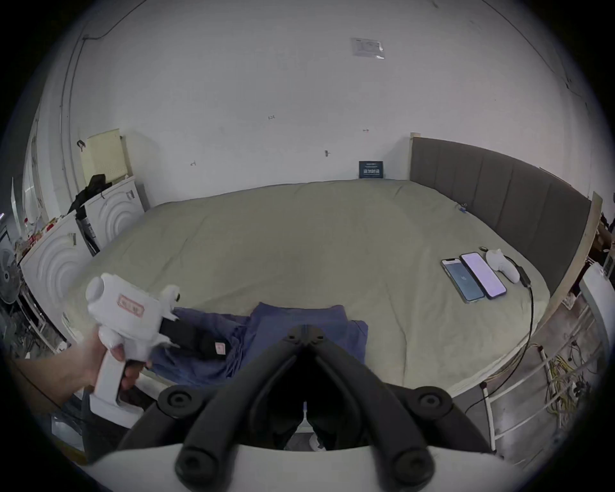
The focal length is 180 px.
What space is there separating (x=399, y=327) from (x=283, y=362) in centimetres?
28.5

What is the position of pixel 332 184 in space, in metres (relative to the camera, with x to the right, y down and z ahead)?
(0.148, -0.370, 1.045)

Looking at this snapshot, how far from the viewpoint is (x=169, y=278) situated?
1.375 ft

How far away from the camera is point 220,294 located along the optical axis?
369 millimetres

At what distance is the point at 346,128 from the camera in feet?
3.31

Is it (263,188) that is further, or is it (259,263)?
(263,188)

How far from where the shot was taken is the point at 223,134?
100.3 cm

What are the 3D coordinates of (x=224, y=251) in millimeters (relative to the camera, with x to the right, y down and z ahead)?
(-248, 16, 510)

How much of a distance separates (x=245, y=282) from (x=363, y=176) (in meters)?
1.11

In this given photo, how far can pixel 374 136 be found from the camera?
103.0cm

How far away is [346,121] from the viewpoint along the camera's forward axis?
0.98 m

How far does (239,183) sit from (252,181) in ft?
0.33

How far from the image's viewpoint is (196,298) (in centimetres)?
35.9

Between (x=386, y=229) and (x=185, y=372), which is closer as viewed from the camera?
(x=185, y=372)

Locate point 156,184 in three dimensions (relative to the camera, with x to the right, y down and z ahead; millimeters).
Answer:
(-1287, -530, 1147)

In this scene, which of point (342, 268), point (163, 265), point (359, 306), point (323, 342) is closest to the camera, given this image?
point (323, 342)

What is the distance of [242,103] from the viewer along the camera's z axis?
35.26 inches

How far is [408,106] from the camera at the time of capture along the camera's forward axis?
0.88 m

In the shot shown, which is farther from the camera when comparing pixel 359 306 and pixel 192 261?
pixel 192 261

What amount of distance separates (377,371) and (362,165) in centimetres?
121.6

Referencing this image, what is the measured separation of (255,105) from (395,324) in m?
1.31

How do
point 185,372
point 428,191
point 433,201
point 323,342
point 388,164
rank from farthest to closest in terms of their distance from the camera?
point 388,164
point 428,191
point 433,201
point 185,372
point 323,342

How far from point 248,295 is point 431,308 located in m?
0.38
